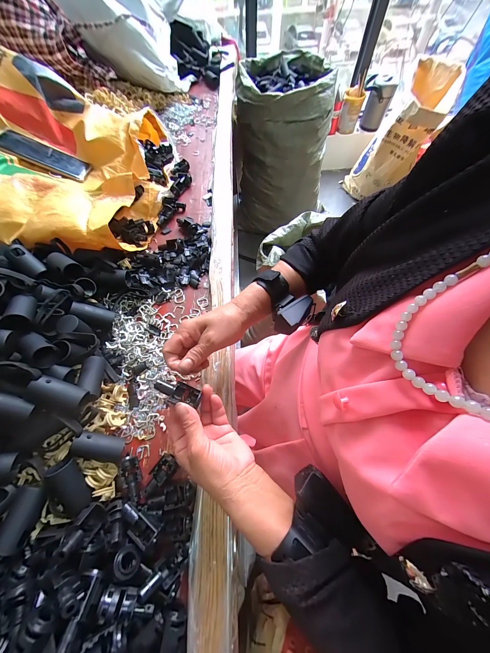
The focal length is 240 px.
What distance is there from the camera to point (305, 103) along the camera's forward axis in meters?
0.849

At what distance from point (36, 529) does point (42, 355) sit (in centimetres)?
20.9

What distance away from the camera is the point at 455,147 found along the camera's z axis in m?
0.163

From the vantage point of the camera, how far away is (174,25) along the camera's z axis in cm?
80.9

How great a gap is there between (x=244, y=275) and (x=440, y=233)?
108.4cm

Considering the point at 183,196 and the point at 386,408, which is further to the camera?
the point at 183,196

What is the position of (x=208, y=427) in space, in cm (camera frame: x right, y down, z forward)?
(-4.4, 12.0, 28.7)

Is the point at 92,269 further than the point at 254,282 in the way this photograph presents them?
Yes

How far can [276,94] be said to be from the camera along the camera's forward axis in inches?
33.12

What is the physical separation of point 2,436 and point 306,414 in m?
0.364

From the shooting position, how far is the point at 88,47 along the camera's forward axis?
71.0cm

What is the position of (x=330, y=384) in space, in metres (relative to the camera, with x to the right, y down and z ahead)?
(0.073, 0.049, 0.206)

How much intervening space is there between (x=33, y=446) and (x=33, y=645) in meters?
0.181

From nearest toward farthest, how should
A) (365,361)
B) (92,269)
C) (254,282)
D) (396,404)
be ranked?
1. (396,404)
2. (365,361)
3. (254,282)
4. (92,269)

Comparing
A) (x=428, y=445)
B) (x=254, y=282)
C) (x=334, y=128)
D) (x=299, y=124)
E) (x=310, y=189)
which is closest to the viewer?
(x=428, y=445)

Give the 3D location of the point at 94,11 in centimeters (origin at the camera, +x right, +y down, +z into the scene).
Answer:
(-42.8, -89.7, 68.9)

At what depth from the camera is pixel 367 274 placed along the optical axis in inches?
8.94

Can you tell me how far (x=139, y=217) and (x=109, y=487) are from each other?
528 millimetres

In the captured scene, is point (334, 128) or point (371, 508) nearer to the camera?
point (371, 508)

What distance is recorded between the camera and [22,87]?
523 mm

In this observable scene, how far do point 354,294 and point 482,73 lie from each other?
1848 mm

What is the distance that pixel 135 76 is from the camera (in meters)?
0.760

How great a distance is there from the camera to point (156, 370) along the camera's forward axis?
393mm
